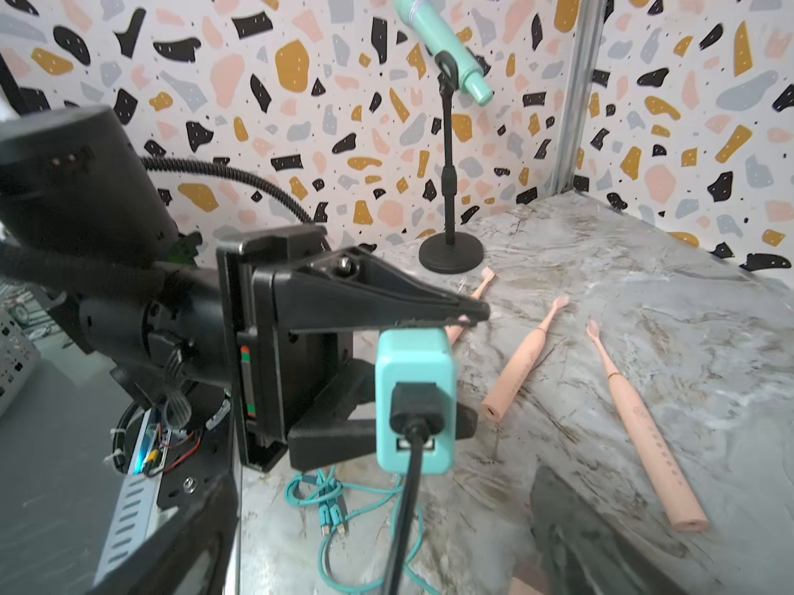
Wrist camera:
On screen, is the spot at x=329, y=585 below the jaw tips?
yes
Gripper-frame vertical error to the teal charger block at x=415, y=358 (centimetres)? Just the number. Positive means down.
-2.4
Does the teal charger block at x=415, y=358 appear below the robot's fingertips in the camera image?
no
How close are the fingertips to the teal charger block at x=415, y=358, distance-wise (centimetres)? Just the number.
3.5
